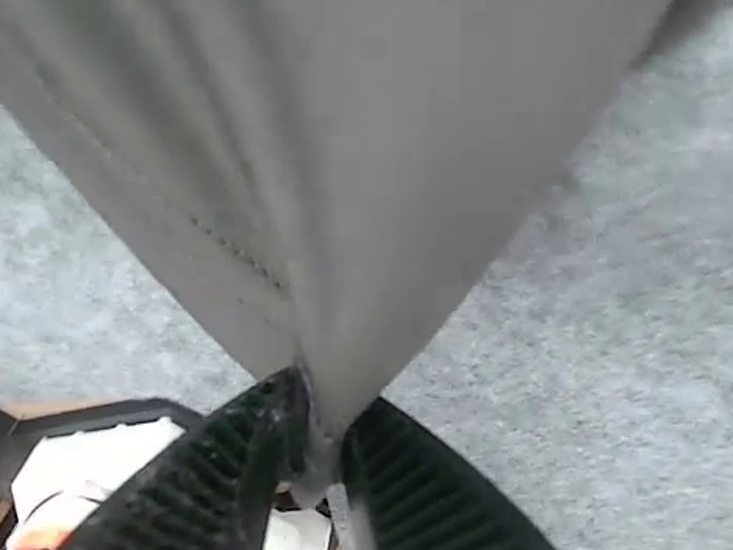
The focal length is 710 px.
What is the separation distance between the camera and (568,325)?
16.8 centimetres

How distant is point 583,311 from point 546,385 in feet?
0.08

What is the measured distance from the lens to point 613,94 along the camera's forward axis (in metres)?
0.13

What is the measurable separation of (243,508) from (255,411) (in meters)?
0.02

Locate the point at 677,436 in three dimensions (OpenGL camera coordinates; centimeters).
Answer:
(8.0, -4.2, -18.4)

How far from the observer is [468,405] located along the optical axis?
7.33 inches

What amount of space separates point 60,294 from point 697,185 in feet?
0.50

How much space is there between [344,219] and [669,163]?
6.5cm

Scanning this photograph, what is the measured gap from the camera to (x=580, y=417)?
0.18 meters

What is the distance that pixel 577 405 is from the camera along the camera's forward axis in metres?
0.18

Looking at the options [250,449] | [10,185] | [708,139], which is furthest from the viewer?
[10,185]

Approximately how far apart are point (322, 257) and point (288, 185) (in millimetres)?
16

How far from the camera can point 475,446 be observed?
0.20 meters

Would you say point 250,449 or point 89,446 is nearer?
point 250,449

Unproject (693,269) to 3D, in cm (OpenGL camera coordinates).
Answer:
(7.0, 0.1, -15.5)

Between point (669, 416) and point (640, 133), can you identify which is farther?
point (669, 416)

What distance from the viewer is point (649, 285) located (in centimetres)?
15.9

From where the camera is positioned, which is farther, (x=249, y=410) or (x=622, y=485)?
(x=622, y=485)

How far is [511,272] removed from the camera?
0.16m

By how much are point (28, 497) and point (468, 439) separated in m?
0.12

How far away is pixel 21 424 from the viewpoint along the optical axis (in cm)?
21.4

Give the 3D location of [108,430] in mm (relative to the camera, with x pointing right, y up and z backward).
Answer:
(-75, -45, -203)

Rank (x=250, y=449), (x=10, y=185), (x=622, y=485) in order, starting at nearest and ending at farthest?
1. (x=250, y=449)
2. (x=10, y=185)
3. (x=622, y=485)
